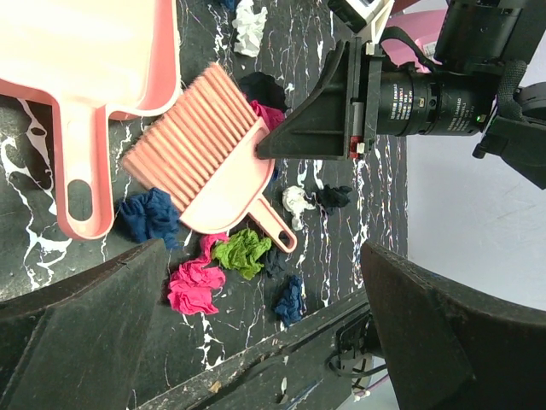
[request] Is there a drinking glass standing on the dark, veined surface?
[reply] No, there is not.
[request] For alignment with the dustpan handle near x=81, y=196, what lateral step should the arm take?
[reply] Left 10.1 centimetres
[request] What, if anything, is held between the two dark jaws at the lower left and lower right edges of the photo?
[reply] Nothing.
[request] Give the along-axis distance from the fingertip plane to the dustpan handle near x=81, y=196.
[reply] 4.0 centimetres
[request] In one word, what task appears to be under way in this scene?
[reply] Sweeping
